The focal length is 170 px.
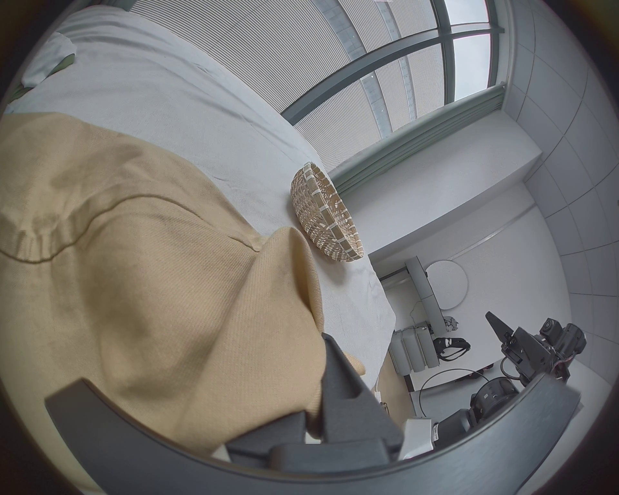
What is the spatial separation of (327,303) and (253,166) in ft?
1.048

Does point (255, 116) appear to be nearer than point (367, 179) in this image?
Yes

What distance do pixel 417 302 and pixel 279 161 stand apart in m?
2.378

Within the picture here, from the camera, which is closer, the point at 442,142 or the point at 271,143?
the point at 271,143

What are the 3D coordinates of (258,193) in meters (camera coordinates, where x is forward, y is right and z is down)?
(0.297, -0.093, -0.101)

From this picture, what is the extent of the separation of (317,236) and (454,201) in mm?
1818

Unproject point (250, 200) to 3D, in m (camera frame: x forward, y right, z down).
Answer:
(0.268, -0.098, -0.080)

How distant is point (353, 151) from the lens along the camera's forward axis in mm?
1487

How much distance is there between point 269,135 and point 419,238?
202.9cm

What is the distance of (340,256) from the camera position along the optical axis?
1.184ft

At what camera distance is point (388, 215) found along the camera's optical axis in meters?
1.666

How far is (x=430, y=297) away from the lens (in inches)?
64.98

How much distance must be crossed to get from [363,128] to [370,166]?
1.374 feet

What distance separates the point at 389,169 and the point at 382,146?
398 mm

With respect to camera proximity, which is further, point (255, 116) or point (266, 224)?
point (255, 116)

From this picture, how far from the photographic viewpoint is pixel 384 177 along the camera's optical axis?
171.9 centimetres

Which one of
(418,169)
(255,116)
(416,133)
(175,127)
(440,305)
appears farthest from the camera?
(440,305)

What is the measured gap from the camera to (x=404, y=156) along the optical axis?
154.8cm

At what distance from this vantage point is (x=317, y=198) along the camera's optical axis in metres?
0.305

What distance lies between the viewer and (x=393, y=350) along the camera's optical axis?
1709 millimetres

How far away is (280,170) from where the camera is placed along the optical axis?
0.441m

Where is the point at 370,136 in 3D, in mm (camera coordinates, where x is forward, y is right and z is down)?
(1353, 593, -1059)

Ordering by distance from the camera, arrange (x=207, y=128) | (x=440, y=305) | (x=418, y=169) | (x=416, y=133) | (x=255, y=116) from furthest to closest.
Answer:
(x=440, y=305) > (x=418, y=169) > (x=416, y=133) > (x=255, y=116) > (x=207, y=128)
